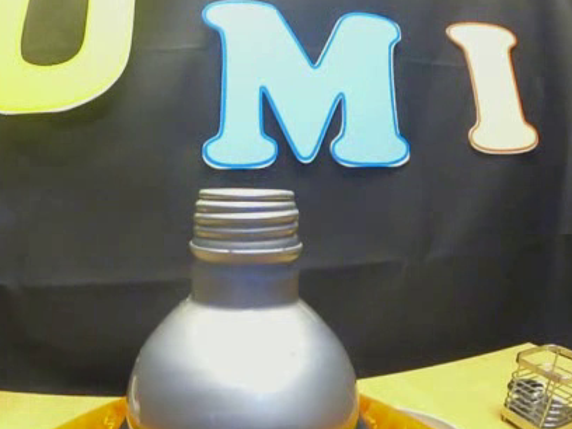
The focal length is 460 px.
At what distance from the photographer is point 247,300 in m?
0.10

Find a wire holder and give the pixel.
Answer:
(550, 390)

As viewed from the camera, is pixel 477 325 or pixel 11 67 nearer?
pixel 11 67

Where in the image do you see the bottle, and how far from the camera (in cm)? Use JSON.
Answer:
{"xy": [243, 425], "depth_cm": 8.9}

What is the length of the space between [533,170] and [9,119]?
0.88 m

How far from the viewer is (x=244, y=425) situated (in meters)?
0.09

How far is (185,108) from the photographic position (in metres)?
0.60

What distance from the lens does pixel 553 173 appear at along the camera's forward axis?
31.54 inches

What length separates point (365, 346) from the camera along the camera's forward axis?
2.202ft

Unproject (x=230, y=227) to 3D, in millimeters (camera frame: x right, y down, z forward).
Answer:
(-12, 3, 102)

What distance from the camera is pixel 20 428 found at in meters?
0.40

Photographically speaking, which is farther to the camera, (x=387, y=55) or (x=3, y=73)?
(x=387, y=55)

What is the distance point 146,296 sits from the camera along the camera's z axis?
58.0 centimetres

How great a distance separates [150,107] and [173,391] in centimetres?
55.6

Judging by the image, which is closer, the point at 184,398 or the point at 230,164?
the point at 184,398

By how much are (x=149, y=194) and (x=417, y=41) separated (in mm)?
525

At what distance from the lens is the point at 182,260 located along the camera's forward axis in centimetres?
59.4

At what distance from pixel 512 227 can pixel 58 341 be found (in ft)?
2.52

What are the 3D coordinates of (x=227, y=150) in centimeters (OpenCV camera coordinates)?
(-7.8, -9.9, 61.3)
